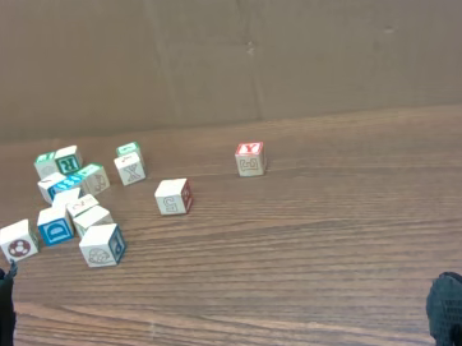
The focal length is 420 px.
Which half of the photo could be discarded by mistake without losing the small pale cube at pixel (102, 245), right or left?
Right.
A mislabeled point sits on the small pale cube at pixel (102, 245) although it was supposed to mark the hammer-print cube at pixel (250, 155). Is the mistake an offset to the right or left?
Left.
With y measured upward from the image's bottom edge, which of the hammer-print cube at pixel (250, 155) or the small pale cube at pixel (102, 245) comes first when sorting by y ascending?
The small pale cube.
